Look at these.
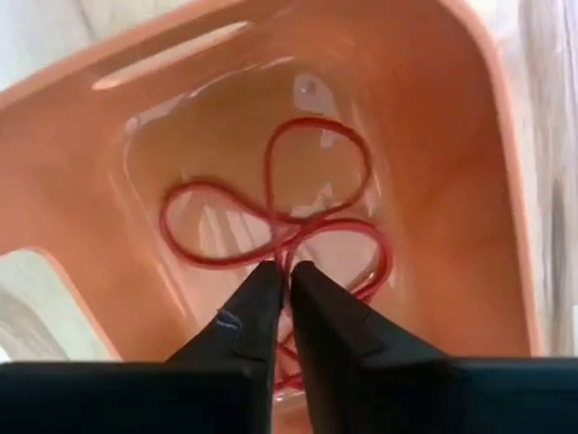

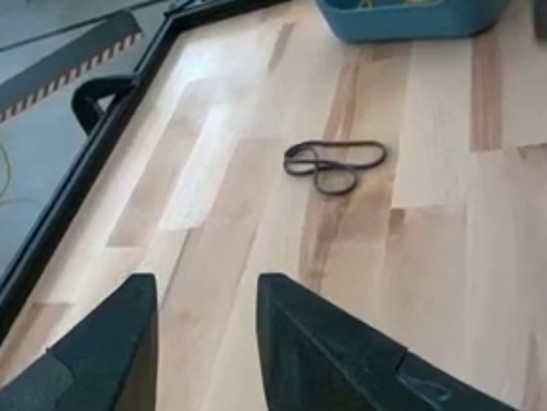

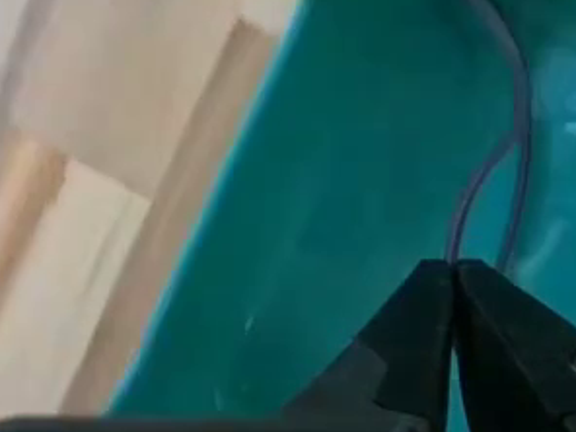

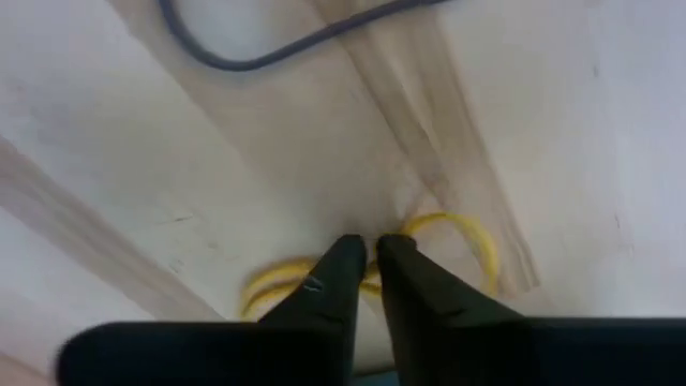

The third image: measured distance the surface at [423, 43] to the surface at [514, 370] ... 3.6 inches
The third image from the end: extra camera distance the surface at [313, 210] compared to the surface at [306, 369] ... 13.7 inches
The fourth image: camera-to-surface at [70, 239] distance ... 3.9 inches
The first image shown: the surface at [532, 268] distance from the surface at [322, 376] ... 4.6 inches
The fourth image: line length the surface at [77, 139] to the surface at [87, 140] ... 0.1 inches
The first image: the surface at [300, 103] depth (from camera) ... 4.8 inches
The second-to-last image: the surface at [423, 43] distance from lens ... 5.4 inches
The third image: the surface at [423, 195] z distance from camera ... 5.9 inches
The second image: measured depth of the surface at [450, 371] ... 12.5 inches
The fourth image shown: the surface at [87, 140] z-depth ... 3.4 inches
